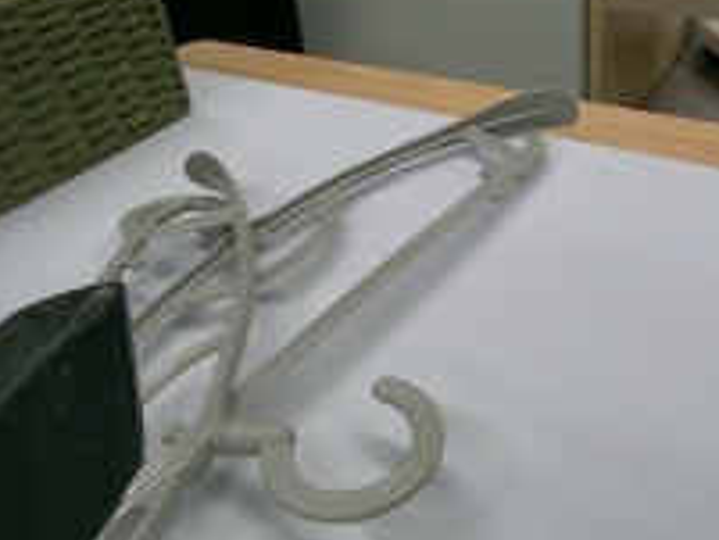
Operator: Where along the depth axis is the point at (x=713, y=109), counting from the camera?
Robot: ~1.701 m
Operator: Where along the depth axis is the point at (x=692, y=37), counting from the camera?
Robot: ~1.953 m
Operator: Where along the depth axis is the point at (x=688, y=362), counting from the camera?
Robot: ~0.313 m
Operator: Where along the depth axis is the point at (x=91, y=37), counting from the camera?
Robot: ~0.526 m
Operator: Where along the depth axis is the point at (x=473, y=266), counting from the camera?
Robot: ~0.389 m
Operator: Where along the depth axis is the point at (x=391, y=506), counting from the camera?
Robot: ~0.249 m
